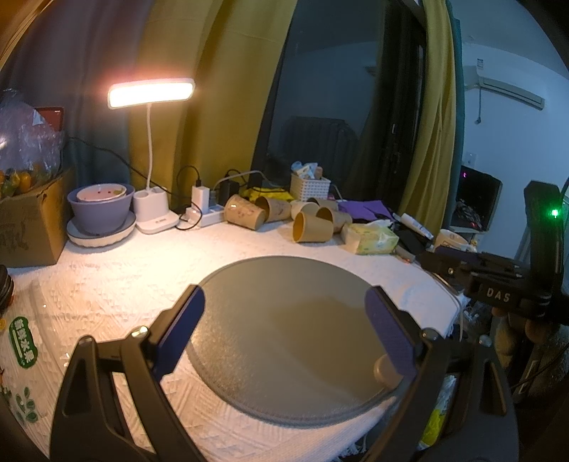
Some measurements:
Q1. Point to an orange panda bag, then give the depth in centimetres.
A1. This photo doesn't show any orange panda bag.

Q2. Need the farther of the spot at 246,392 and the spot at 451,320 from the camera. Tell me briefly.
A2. I think the spot at 451,320.

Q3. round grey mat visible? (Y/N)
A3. Y

